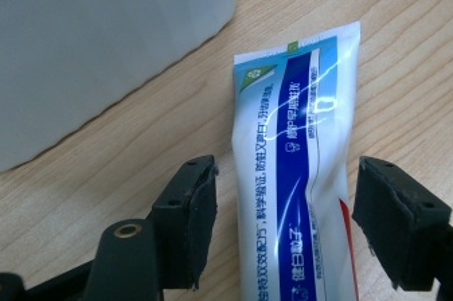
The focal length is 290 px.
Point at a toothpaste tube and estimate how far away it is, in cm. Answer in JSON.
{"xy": [295, 78], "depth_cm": 11.6}
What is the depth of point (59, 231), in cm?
11.9
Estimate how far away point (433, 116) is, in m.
0.138
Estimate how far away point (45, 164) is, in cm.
12.6
